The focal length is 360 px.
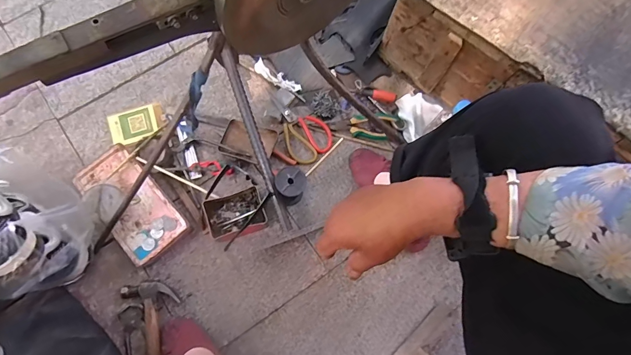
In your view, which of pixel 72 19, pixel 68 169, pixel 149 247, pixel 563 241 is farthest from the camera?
pixel 72 19

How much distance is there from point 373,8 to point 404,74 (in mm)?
158

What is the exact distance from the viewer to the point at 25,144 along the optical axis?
710 mm

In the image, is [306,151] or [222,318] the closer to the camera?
[222,318]

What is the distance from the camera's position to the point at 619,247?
0.261 meters

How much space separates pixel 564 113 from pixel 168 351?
67.3 centimetres

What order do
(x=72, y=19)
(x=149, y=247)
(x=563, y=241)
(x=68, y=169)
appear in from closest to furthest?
(x=563, y=241) < (x=149, y=247) < (x=68, y=169) < (x=72, y=19)

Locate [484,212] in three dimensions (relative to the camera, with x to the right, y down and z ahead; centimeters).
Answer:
(13.1, 2.8, 28.9)

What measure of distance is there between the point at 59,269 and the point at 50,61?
438mm

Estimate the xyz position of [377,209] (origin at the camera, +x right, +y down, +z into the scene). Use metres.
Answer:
(0.054, 0.028, 0.320)

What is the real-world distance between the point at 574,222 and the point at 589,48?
0.492 metres

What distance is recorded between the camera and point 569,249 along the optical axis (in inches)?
10.53

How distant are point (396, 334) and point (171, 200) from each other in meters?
0.520

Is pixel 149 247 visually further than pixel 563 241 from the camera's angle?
Yes

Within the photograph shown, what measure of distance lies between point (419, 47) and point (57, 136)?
2.536 feet

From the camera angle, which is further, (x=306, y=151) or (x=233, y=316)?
(x=306, y=151)

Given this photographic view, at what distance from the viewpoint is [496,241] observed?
294 millimetres

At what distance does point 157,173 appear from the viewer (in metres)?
0.704

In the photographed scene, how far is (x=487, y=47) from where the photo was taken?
0.618 m

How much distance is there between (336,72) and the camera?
81.9 centimetres

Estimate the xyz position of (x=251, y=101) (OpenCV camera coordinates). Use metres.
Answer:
(-0.146, -0.171, 0.796)

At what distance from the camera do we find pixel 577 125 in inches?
12.55

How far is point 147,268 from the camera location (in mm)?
680
